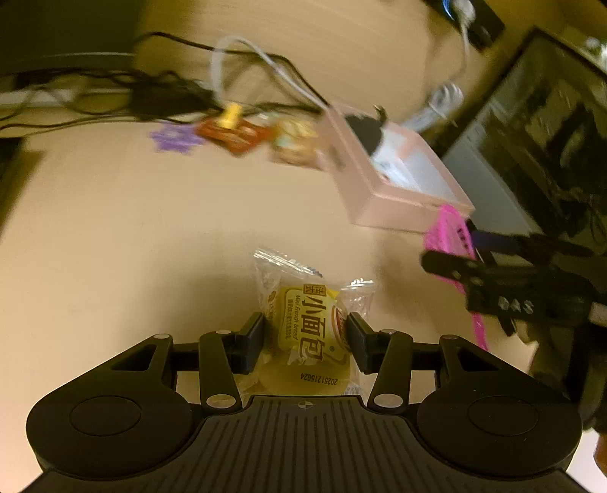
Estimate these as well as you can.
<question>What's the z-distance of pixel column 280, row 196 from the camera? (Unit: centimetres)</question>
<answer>30.6</answer>
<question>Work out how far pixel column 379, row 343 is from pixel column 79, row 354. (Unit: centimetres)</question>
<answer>17.8</answer>
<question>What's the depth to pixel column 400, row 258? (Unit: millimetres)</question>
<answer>332</answer>
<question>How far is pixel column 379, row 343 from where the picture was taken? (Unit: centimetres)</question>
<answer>10.4</answer>
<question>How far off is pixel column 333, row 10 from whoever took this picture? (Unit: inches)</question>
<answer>11.9</answer>
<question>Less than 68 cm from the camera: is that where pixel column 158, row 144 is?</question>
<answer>yes</answer>
